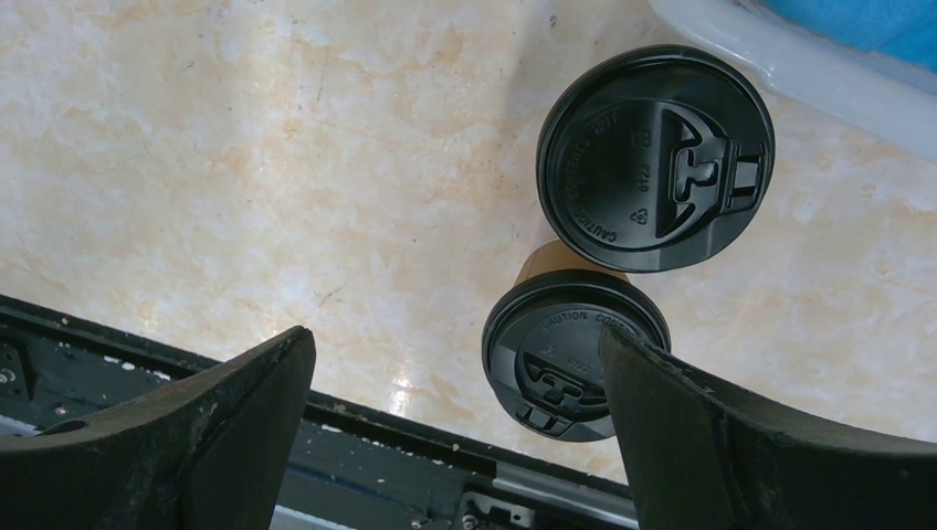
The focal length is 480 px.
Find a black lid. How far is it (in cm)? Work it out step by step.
Position in the image: (655, 149)
Endpoints: (537, 158), (772, 158)
Size in the image = 772 - 537 = 235 px
Actual size ≈ 8.4 cm
Depth = focal length * actual size / size in the image = 480 * 8.4 / 235 = 17.2 cm
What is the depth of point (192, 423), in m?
0.082
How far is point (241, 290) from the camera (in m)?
0.362
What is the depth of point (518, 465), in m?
0.392
